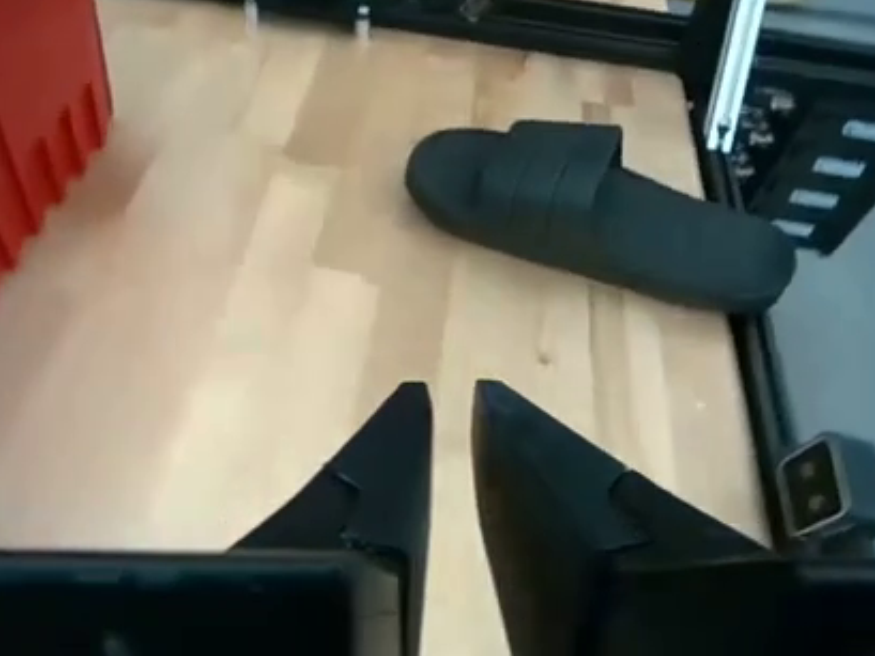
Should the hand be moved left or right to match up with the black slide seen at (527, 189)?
right
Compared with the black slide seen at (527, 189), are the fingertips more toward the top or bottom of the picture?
bottom
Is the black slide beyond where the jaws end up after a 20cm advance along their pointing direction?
yes
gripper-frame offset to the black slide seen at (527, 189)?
right 9.2cm; down 3.2cm; forward 35.5cm
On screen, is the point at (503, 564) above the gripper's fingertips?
no
